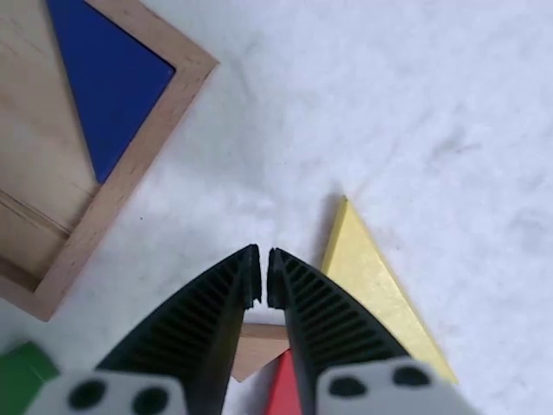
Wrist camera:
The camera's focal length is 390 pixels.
From where this photo was taken, how far away is the spot at pixel (390, 296)?
0.15m.
Along the viewing direction, how far away is the spot at pixel (95, 142)?
0.13m.
From this vantage point, how far off is the spot at pixel (321, 55)?
0.13m.
From where this photo was taken, how far away is the spot at pixel (281, 227)?
0.15m.
Which has the larger distance to the camera, the spot at pixel (199, 346) or the spot at pixel (351, 86)?
The spot at pixel (351, 86).
I want to know how far the spot at pixel (448, 18) is from the camera.
0.13m.
how far is the spot at pixel (390, 296) from the spot at pixel (448, 18) in real life
0.10m.
